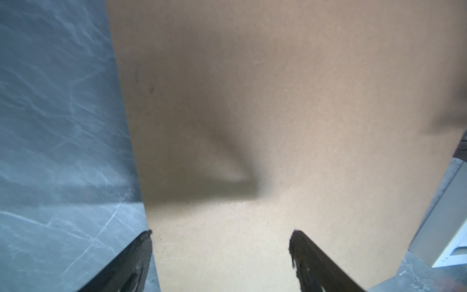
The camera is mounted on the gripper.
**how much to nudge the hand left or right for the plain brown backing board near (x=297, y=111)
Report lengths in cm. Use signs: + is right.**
4.8

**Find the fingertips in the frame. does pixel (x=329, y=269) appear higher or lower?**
lower

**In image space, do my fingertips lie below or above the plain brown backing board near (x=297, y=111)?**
below

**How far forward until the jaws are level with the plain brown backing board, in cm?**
4.2

